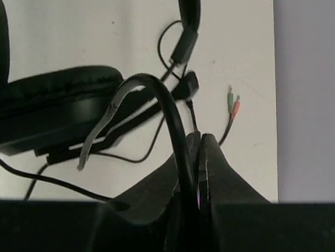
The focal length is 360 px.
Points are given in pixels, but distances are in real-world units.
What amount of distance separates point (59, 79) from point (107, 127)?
0.137ft

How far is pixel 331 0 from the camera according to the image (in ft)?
1.96

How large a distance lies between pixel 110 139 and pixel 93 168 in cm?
22.8

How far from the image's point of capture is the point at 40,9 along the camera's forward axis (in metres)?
0.43

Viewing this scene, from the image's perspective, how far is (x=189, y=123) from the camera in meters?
0.55

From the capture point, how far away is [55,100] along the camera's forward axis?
0.715 feet

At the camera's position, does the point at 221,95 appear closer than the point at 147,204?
No

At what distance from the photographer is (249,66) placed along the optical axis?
64.0 cm

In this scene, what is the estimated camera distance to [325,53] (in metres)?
0.61

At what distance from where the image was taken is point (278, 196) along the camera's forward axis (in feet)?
2.24

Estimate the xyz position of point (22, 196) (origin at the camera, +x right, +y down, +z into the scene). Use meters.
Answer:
(-0.156, 0.075, 0.415)

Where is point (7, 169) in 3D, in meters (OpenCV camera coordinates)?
(-0.168, 0.045, 0.405)

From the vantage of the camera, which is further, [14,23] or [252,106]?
[252,106]

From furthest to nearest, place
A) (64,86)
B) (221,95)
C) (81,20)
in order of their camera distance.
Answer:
1. (221,95)
2. (81,20)
3. (64,86)

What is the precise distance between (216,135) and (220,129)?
1.2cm

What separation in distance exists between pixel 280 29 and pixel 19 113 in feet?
1.95

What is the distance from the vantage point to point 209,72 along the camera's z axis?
0.58 metres

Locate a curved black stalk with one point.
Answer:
(163, 97)
